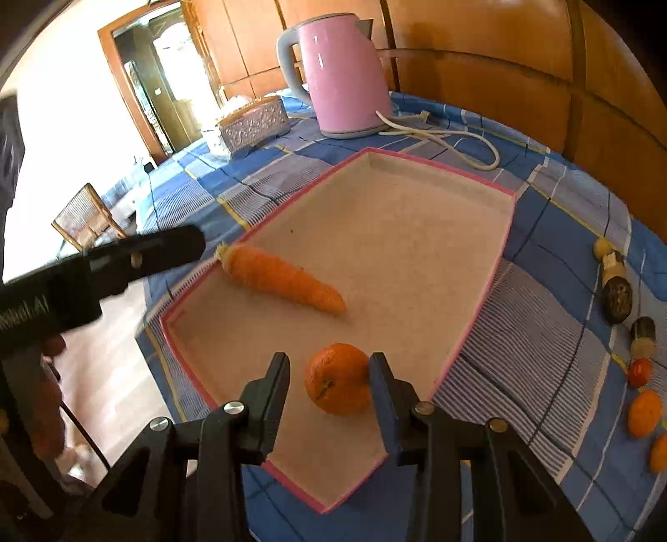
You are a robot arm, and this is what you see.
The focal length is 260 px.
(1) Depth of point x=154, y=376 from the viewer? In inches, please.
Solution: Around 8.0in.
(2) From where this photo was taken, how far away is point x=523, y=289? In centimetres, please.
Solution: It's about 16.7cm away.
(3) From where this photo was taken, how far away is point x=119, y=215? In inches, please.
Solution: Somewhere near 59.8in.
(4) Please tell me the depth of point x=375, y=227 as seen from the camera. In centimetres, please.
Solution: 23.4cm.
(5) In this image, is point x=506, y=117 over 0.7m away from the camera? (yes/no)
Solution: no
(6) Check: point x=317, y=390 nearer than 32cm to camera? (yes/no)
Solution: yes
